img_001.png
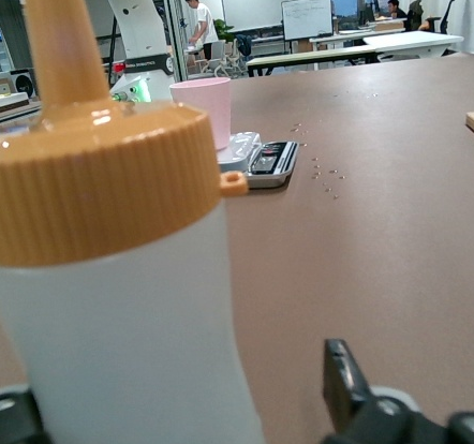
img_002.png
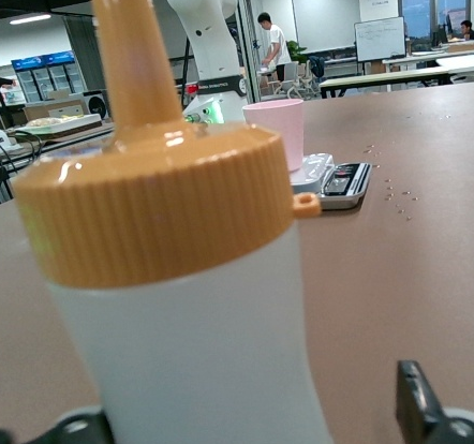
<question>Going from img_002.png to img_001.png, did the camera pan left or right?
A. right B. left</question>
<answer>A</answer>
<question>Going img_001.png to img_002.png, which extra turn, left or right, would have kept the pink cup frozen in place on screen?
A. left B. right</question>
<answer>B</answer>
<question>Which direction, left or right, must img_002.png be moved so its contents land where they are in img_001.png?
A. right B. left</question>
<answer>B</answer>
